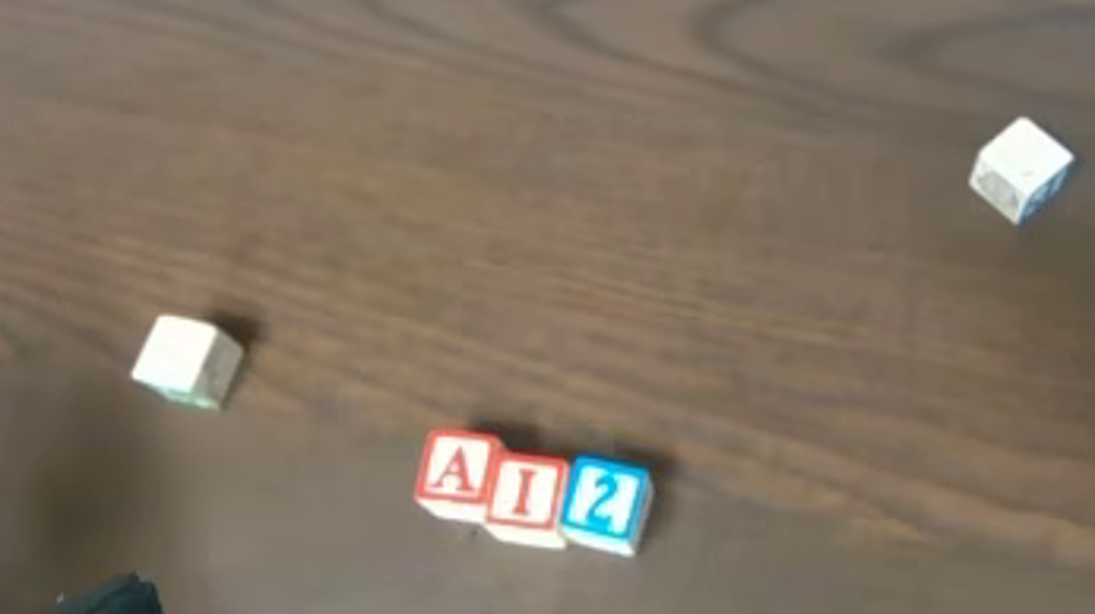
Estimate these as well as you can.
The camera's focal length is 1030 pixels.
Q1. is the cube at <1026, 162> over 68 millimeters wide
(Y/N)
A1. N

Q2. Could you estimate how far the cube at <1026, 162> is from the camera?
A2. roughly 45.7 centimeters

